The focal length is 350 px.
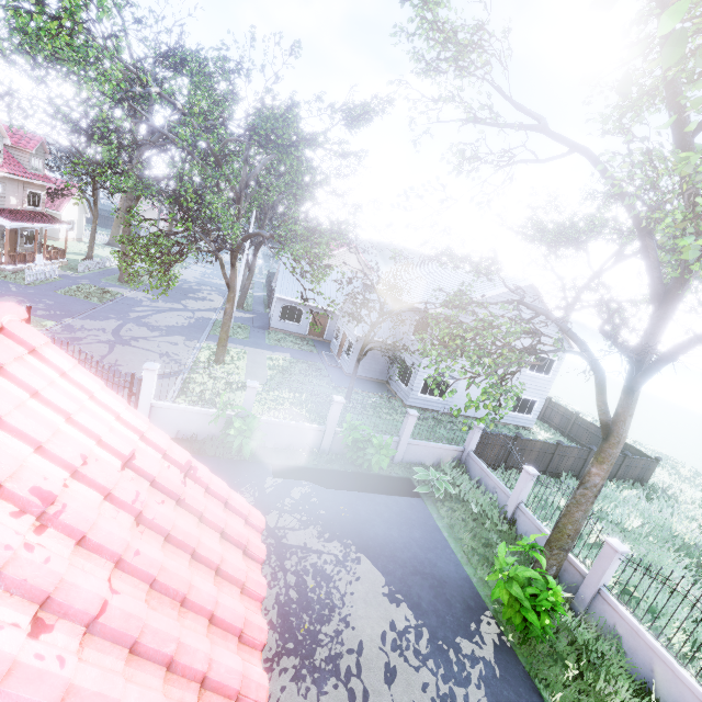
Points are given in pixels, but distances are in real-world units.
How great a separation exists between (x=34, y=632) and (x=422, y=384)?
19984mm

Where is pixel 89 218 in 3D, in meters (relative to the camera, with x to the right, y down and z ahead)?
(-47.84, -24.17, 64.19)

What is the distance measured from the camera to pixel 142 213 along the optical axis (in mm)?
69188

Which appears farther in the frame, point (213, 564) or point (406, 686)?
point (406, 686)

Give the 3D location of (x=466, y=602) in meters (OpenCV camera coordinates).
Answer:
(3.11, 6.76, 9.43)

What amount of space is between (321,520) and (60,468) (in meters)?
8.70

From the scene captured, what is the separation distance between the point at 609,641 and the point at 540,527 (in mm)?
3096

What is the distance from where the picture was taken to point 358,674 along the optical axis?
702 centimetres

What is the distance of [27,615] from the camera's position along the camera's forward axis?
7.80ft

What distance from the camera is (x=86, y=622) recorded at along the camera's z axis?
262cm

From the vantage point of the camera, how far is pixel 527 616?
8250mm

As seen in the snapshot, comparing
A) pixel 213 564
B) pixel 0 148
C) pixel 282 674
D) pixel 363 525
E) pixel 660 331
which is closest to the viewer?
pixel 213 564

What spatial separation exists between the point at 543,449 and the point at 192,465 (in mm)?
17210

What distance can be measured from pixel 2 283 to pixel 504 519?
1201 inches

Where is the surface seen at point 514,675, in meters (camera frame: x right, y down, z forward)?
(3.71, 7.33, 7.93)

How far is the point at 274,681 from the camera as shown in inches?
255

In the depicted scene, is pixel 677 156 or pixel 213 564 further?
pixel 213 564

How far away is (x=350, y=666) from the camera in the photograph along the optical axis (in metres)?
7.11

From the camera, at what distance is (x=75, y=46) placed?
11961 millimetres

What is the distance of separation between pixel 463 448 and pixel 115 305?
81.0ft

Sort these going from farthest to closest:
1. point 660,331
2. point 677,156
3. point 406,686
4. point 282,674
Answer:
1. point 660,331
2. point 406,686
3. point 282,674
4. point 677,156

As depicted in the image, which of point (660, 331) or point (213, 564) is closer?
point (213, 564)

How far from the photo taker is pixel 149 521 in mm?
3727
